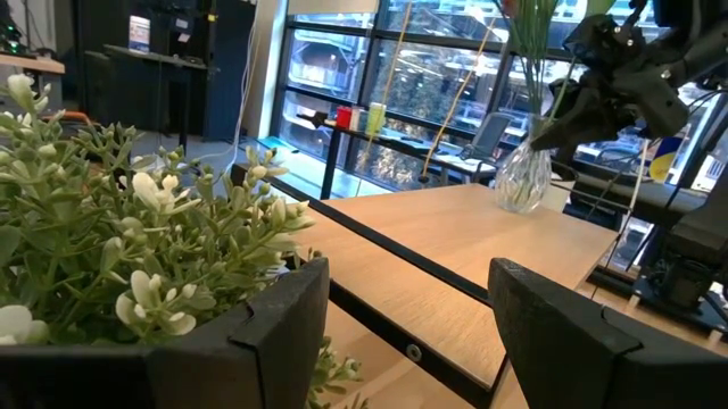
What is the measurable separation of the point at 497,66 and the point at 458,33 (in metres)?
0.483

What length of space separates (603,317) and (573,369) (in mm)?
11

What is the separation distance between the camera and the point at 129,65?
2468 millimetres

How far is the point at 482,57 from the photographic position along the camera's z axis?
3.317 meters

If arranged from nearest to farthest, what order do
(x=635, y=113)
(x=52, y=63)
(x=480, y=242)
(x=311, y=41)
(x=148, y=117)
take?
(x=480, y=242)
(x=635, y=113)
(x=52, y=63)
(x=148, y=117)
(x=311, y=41)

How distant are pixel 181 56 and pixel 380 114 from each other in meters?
1.492

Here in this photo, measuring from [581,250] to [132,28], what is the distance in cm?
270.0

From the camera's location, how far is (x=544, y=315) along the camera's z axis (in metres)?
0.076

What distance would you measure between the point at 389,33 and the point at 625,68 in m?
3.623

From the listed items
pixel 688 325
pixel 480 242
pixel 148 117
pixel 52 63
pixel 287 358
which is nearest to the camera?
pixel 287 358

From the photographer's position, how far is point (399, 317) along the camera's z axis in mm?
174

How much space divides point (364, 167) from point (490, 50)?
5.078ft

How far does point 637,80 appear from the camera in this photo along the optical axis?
0.340 meters

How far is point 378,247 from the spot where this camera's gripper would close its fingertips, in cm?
13.9

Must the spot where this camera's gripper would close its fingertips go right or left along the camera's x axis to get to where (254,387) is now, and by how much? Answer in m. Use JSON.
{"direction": "left", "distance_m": 0.028}

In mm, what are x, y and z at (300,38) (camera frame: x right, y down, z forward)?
(-760, -1945, 4184)

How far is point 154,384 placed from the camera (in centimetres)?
3.7

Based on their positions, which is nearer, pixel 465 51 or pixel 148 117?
pixel 148 117

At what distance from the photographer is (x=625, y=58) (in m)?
0.368

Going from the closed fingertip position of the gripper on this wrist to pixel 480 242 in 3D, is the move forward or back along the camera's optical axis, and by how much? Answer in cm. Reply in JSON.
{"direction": "forward", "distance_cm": 19.3}

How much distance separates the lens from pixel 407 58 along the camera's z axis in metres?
3.601

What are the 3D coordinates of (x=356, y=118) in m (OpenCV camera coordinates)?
(-0.074, -0.611, 2.516)

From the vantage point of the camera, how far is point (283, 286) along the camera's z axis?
0.273ft

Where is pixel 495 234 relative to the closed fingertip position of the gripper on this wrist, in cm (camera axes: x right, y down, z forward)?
(10.6, 0.5, 22.3)

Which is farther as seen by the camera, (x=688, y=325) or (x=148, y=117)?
(x=148, y=117)

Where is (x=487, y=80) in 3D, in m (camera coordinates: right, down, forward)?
(1.089, -1.163, 3.325)
